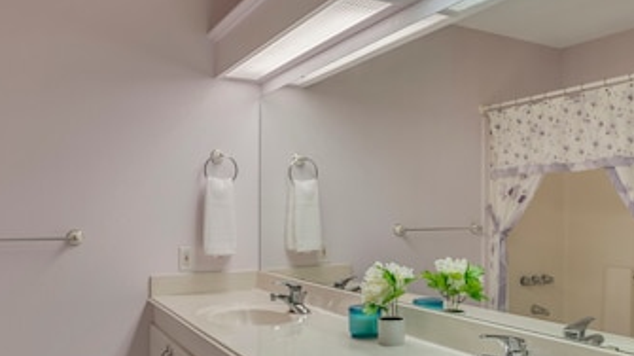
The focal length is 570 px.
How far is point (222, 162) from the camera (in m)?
2.86
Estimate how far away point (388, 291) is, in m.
1.85
